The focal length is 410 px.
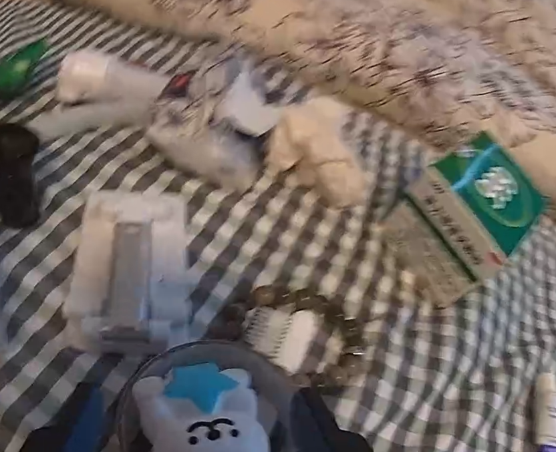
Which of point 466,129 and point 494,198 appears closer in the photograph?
point 494,198

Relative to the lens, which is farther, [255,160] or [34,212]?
[255,160]

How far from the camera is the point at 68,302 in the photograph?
0.622 feet

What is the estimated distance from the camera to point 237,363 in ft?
0.576

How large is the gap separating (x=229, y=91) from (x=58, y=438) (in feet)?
0.775

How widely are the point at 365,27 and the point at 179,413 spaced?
1.300 ft

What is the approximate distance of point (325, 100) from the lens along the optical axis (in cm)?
31.2

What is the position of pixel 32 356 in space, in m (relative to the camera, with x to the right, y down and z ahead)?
(-0.120, 0.063, 0.169)

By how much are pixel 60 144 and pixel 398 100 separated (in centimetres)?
31.8

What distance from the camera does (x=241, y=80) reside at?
0.909 ft

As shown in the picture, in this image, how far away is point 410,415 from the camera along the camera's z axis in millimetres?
211

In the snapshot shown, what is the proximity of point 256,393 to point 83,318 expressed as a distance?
3.56 inches

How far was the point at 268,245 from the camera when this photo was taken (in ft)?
0.865

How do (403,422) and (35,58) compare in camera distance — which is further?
(35,58)

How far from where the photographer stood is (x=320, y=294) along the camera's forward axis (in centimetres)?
24.8

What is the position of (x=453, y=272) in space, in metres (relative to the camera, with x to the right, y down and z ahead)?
(0.117, 0.027, 0.253)

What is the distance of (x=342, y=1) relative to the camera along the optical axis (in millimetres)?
400

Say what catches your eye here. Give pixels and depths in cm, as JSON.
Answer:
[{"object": "plush toy", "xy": [205, 451], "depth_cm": 12.2}, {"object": "bowl", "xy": [131, 426], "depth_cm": 14.2}]
